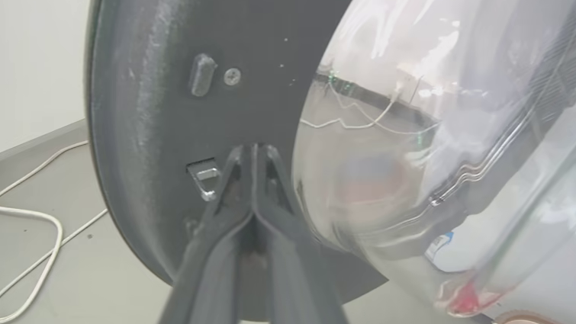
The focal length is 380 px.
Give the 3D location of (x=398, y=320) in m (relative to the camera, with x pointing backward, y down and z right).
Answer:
(-0.667, 0.270, 0.186)

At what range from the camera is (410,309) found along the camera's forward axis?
0.683 m

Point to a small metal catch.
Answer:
[204, 177]

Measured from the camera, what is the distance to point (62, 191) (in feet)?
2.594

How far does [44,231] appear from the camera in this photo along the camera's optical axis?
710 mm

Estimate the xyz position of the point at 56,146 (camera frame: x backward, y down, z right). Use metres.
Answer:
(-0.901, -0.037, -0.580)

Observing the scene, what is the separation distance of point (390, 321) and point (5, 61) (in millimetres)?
857

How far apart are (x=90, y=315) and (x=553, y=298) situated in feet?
2.339

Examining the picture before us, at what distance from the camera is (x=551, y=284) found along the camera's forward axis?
568 mm

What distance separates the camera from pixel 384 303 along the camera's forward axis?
0.689m

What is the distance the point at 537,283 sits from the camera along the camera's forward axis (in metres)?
0.579

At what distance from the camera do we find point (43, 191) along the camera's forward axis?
2.574 ft

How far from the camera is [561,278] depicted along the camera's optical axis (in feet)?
1.823

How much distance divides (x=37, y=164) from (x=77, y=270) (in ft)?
1.126

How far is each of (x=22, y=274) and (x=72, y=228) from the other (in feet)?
0.383
